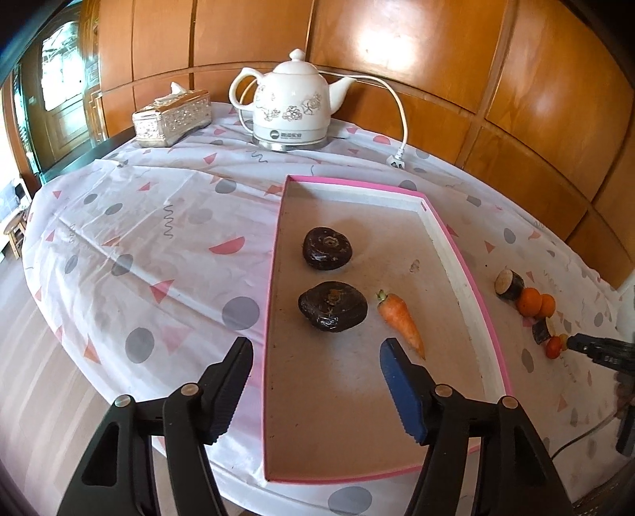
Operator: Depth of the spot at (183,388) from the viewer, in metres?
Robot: It's about 0.070 metres away.
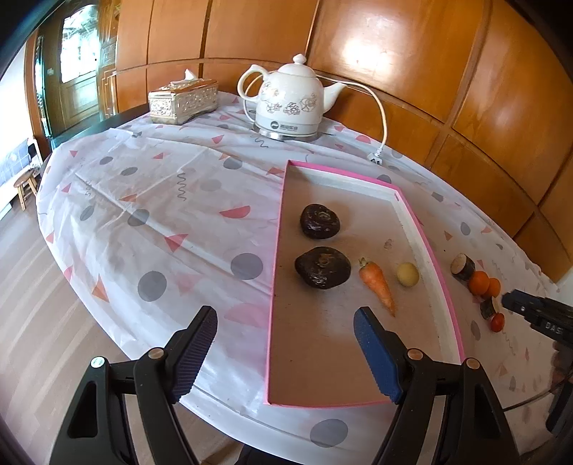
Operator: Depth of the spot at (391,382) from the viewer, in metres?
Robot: It's about 0.063 metres away.
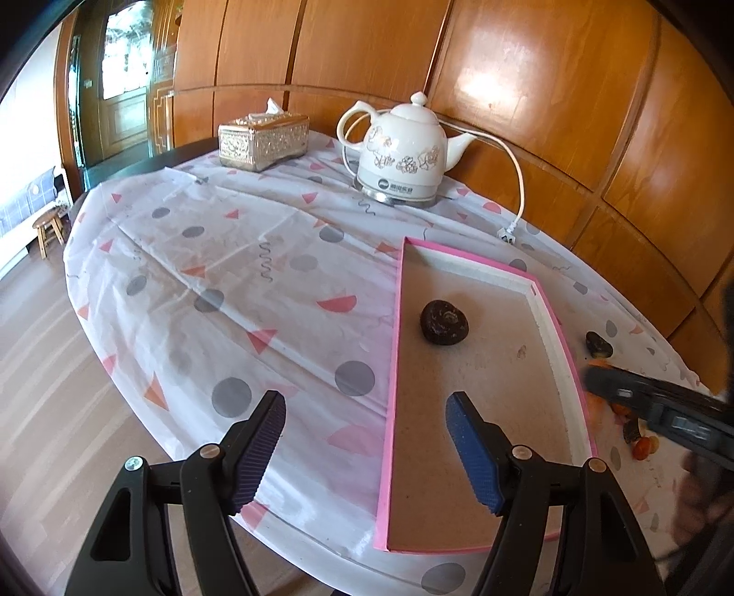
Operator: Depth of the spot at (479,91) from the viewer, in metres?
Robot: It's about 0.369 metres away.
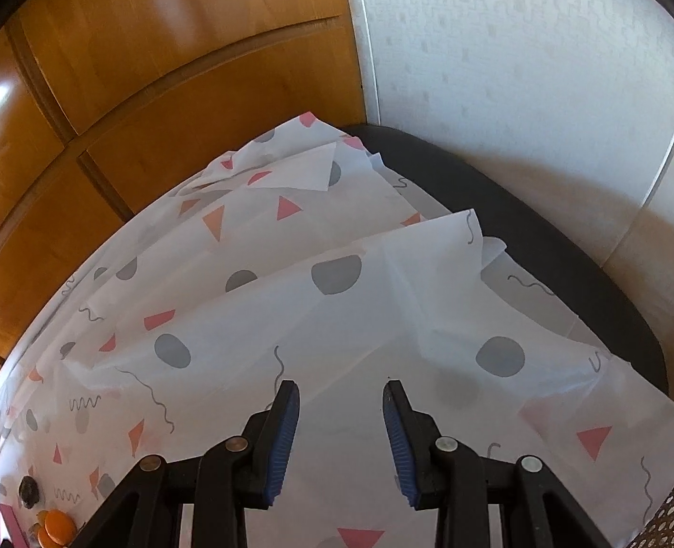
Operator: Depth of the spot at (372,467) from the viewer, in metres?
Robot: It's about 0.148 metres away.
